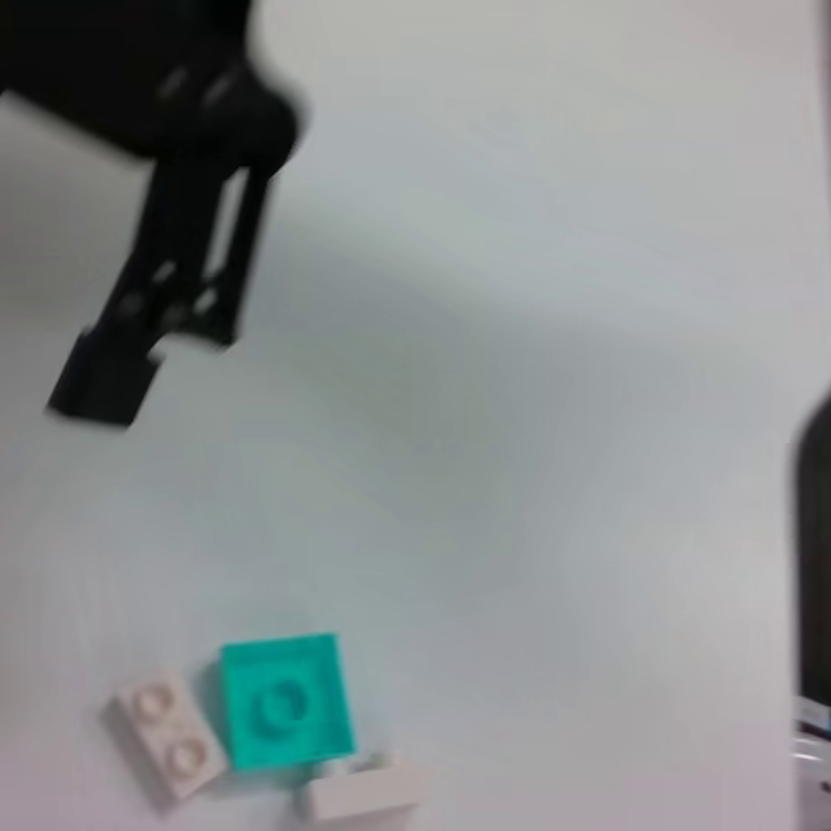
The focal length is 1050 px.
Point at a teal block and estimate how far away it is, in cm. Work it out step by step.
Position in the image: (283, 702)
Endpoints: (220, 709), (349, 696)
Span in the image = √((349 - 220)² + (709 - 696)²) = 130 px
True span ≈ 3.4 cm
Distance from the camera = focal length × true span / span in the image = 1050 × 3.4 / 130 = 27.5 cm
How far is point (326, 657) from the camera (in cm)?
28.0
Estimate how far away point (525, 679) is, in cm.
29.7
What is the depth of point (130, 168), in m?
0.344
